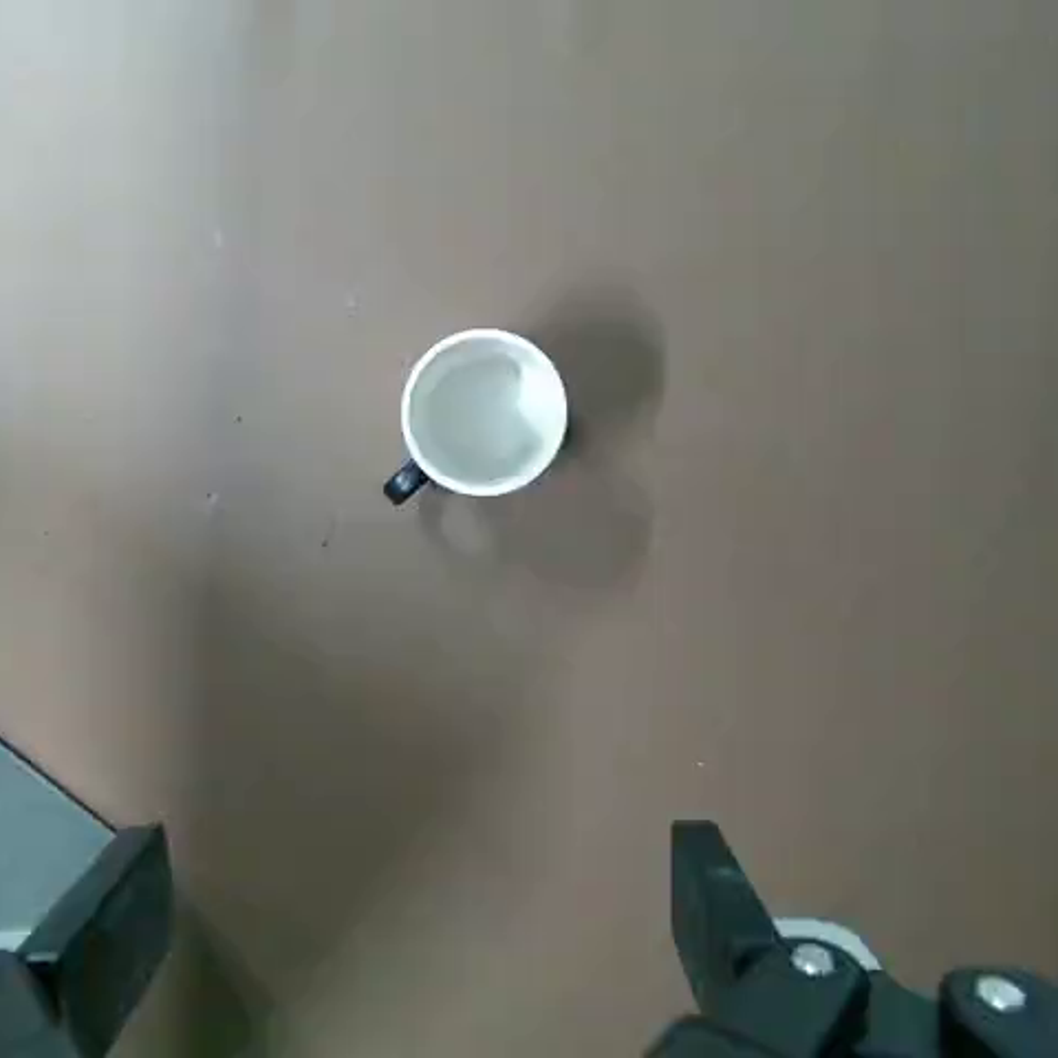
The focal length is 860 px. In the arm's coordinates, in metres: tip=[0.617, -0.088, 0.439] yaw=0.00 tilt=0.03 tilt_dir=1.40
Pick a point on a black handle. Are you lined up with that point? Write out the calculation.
Black handle: at (411, 479)
Where the gripper would land: (461, 558)
Offset right in the picture ≈ -0.029 m
Offset up in the picture ≈ 0.056 m
Picture right, in the arm's axes = (cos(yaw), sin(yaw)) = (cos(0.00), sin(0.00)) = (1.000, 0.000)
Picture up, in the arm's axes = (-sin(yaw), cos(yaw)) = (0.000, 1.000)
Move = offset right · picture right + offset up · picture up = -0.029 · (1.000, 0.000) + 0.056 · (0.000, 1.000) = (-0.029, 0.056) m
New position = tip + move = (0.617, -0.088) + (-0.029, 0.056) = (0.588, -0.032) m
Distance to move = √((-0.029)² + 0.056²) = 0.063 m
Lined up (within 0.02 m)? 0.063 ≥ 0.02, so no
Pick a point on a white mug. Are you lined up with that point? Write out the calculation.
White mug: at (483, 395)
Where the gripper would land: (461, 558)
Offset right in the picture ≈ 0.016 m
Offset up in the picture ≈ 0.110 m
Picture right, in the arm's axes = (cos(yaw), sin(yaw)) = (cos(0.00), sin(0.00)) = (1.000, 0.000)
Picture up, in the arm's axes = (-sin(yaw), cos(yaw)) = (0.000, 1.000)
Move = offset right · picture right + offset up · picture up = 0.016 · (1.000, 0.000) + 0.110 · (0.000, 1.000) = (0.016, 0.110) m
New position = tip + move = (0.617, -0.088) + (0.016, 0.110) = (0.633, 0.022) m
Distance to move = √(0.016² + 0.110²) = 0.111 m
Lined up (within 0.02 m)? 0.111 ≥ 0.02, so no
